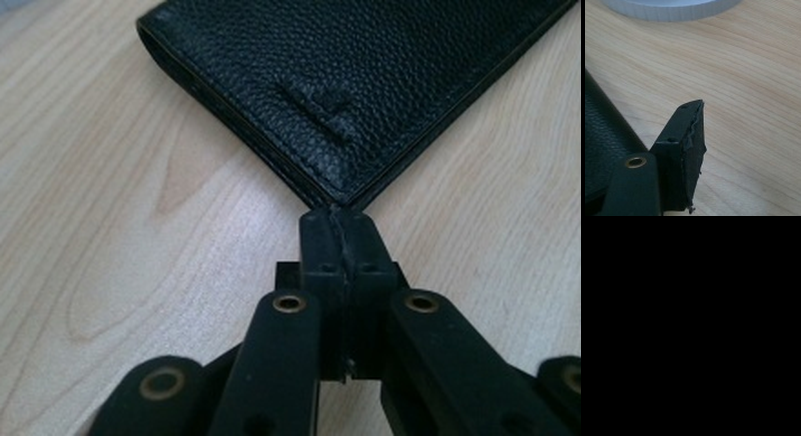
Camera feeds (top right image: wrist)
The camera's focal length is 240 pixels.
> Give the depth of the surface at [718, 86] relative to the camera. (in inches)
Roughly 7.0 in from the viewpoint.
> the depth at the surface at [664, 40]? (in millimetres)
That's 209 mm.
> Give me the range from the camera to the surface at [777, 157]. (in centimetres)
It's 14.2 cm away.
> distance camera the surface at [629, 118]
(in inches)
Looks like 6.6 in.
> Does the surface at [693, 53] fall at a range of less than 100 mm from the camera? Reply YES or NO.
NO.
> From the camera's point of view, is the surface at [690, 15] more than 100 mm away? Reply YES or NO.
YES.
